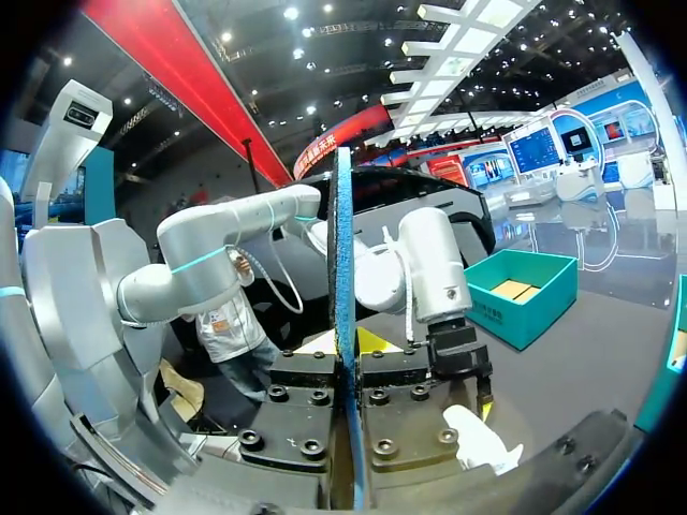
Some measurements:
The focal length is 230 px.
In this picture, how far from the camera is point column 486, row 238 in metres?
Roughly 2.9 m.
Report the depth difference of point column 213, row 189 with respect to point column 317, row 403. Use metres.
Roughly 5.3 m.
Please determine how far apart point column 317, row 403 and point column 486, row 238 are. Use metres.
Roughly 3.4 m.
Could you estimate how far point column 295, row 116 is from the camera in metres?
Roughly 5.6 m.
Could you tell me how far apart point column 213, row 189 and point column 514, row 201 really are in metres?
Roughly 8.4 m.
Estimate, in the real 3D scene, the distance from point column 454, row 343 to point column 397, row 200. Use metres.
Roughly 2.6 m.
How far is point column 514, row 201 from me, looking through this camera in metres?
Roughly 5.0 m.
